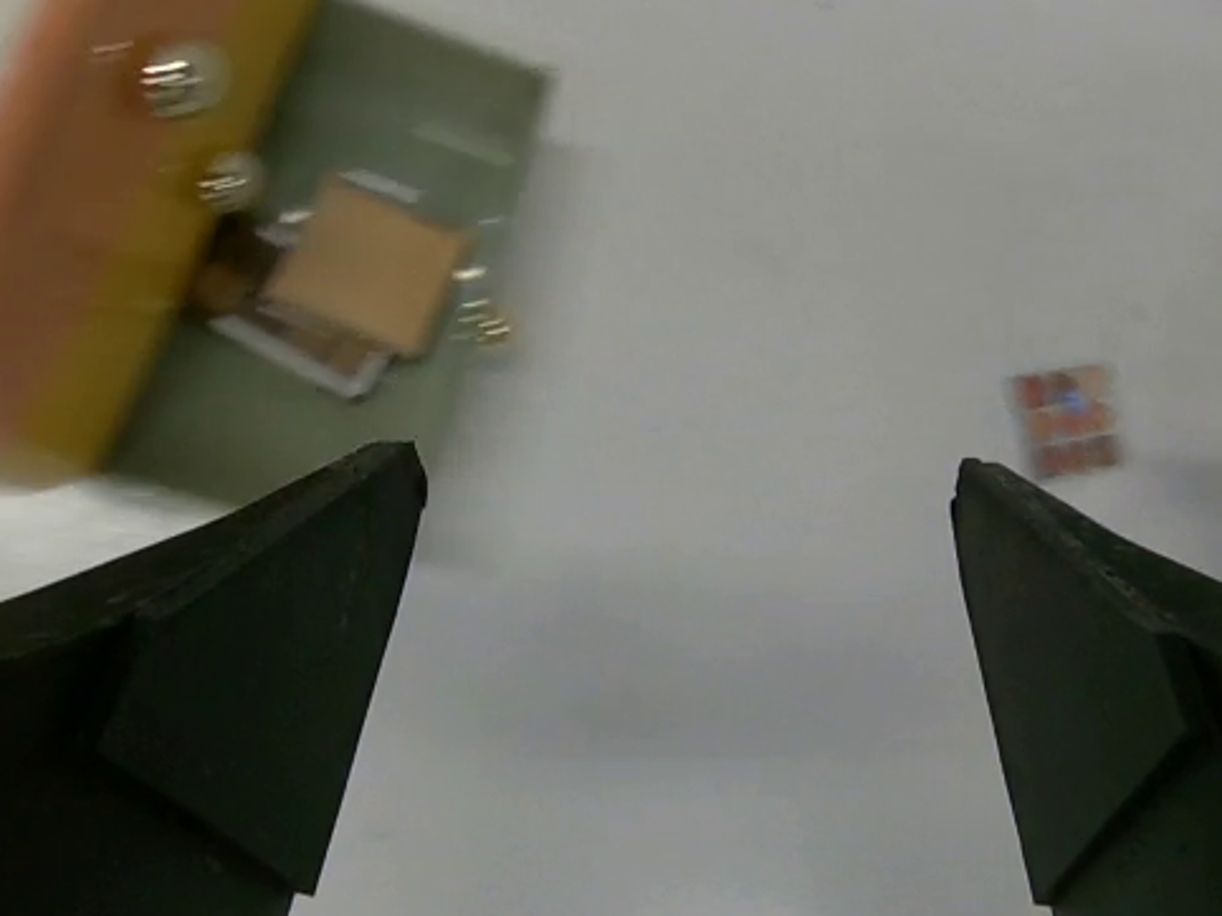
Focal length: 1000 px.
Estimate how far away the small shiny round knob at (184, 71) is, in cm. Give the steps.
Physical size ≈ 2.0 cm
Edges: (184, 44), (184, 115)
Apparent size = 115 − 44 = 71 px
Depth = focal length × physical size ÷ apparent size = 1000 × 2.0 ÷ 71 = 28.2 cm
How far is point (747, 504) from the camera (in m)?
0.522
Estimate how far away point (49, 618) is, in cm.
8.0
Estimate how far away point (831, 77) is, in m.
0.591
